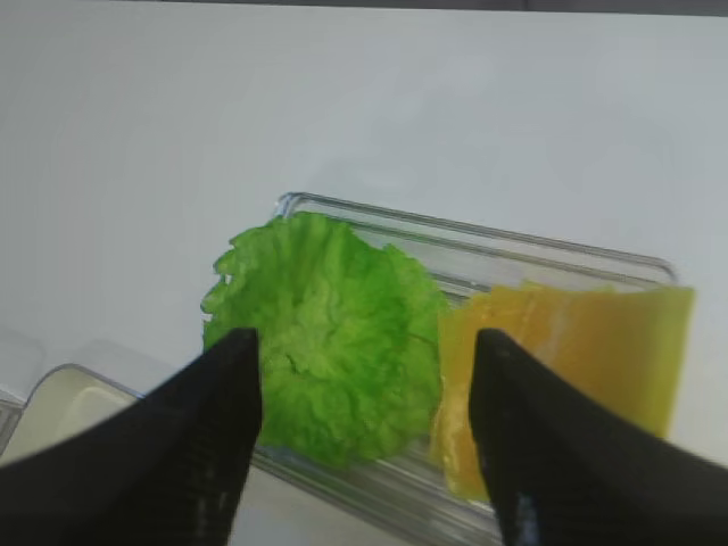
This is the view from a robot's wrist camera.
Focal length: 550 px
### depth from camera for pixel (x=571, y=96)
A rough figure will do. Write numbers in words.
Thirty-four centimetres

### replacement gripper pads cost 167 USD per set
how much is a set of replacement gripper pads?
167 USD

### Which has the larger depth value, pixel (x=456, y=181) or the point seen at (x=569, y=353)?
Pixel (x=456, y=181)

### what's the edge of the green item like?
Ruffled and frilly

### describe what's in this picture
A blurry wrist-camera view of two dark gripper fingers over a clear tray holding a ruffled green lettuce-like piece and a yellow-orange piece, on a pale surface.

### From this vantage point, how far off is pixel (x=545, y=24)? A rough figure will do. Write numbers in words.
Thirty-seven centimetres

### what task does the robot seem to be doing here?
Probably picking up food pieces from a tray

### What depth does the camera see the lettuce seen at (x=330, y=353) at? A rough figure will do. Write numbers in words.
Twenty-nine centimetres

